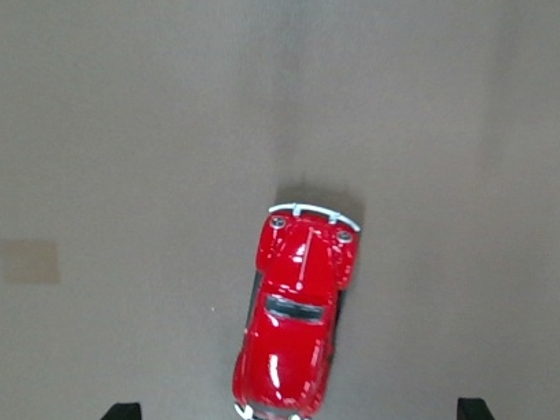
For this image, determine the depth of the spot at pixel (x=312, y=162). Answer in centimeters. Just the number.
25
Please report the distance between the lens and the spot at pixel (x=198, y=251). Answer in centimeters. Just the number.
27
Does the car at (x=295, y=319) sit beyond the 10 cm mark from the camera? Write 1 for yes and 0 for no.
1
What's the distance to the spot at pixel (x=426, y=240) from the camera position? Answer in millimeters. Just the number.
254
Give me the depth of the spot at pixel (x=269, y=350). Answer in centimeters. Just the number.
24
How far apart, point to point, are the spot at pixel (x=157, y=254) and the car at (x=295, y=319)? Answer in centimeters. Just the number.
8
